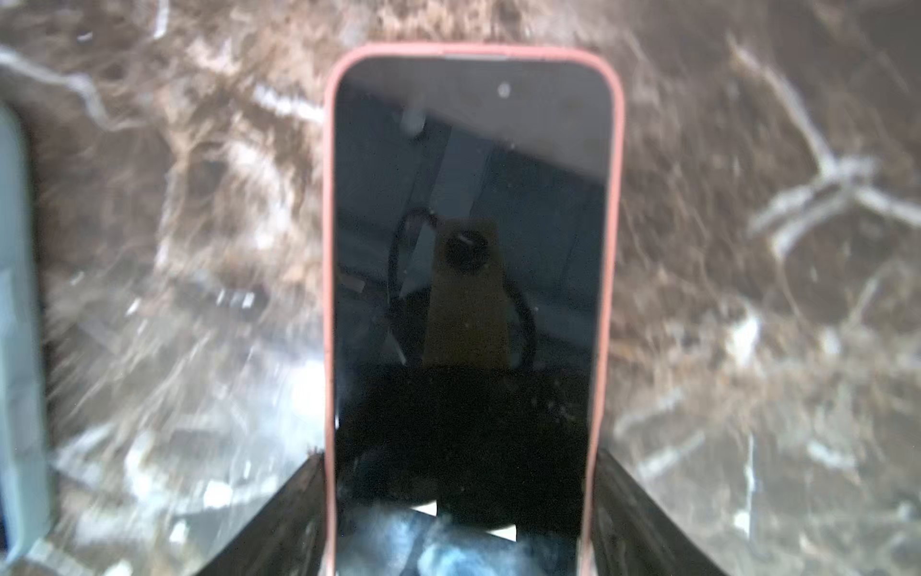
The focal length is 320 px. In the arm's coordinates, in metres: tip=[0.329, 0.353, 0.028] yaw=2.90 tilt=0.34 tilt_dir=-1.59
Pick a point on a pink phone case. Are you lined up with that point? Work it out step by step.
Pink phone case: at (525, 53)
Where the gripper would land: (462, 455)
Offset right in the image ≈ 0.016 m
Offset up in the image ≈ 0.110 m
Image right, in the arm's axes = (cos(yaw), sin(yaw)) = (cos(2.90), sin(2.90)) = (-0.971, 0.239)
Image up, in the arm's axes = (-sin(yaw), cos(yaw)) = (-0.239, -0.971)
Move = offset right × image right + offset up × image up = 0.016 × (-0.971, 0.239) + 0.110 × (-0.239, -0.971) = (-0.042, -0.103) m
Goal = tip + move = (0.329, 0.353) + (-0.042, -0.103) = (0.287, 0.250) m
Distance to move = √((-0.042)² + (-0.103)²) = 0.111 m
Lined up (within 0.02 m)? 0.111 ≥ 0.02, so no
